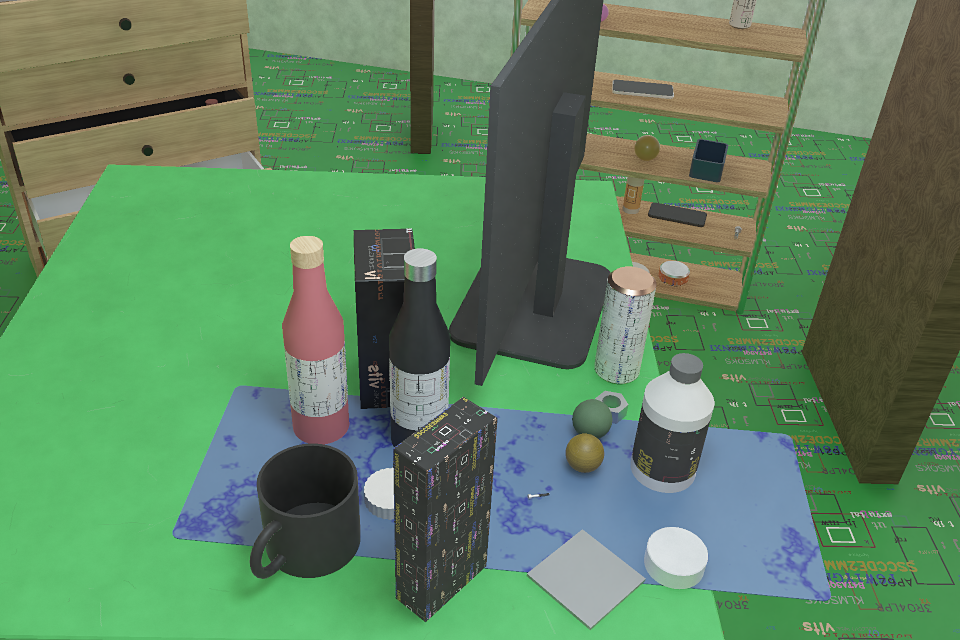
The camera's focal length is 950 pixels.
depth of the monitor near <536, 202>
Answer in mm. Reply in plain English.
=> It's roughly 1038 mm from the lens.
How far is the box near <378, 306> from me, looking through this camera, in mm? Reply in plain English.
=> Roughly 954 mm from the viewpoint.
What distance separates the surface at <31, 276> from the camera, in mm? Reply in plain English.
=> Around 2606 mm.
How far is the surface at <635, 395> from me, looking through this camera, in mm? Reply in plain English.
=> 1077 mm, roughly.
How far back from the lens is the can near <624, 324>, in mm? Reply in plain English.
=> 1033 mm.
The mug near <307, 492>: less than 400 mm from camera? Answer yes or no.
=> no
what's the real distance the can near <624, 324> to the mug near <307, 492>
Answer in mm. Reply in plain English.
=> That's roughly 382 mm.
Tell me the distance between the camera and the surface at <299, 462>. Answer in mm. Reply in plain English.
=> 887 mm, roughly.
